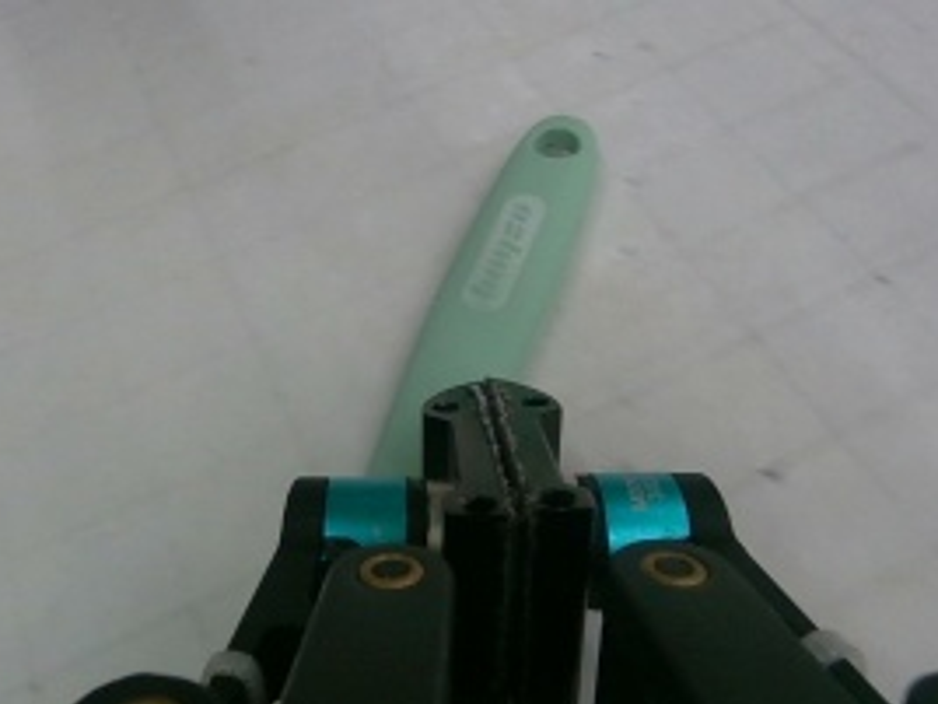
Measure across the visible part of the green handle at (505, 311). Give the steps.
Actual size ≈ 1.8 cm
Endpoints: (443, 281), (540, 329)
Size in pixels = √((540 − 443)² + (329 − 281)²) = 108 px
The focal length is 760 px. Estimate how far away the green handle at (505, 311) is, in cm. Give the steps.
Depth = focal length × actual size ÷ size in pixels = 760 × 1.8 ÷ 108 = 12.7 cm
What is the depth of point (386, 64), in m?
0.159
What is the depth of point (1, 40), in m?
0.179
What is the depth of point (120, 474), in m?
0.121
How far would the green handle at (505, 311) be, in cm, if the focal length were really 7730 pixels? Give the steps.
Depth = focal length × actual size ÷ size in pixels = 7730 × 1.8 ÷ 108 = 128.8 cm
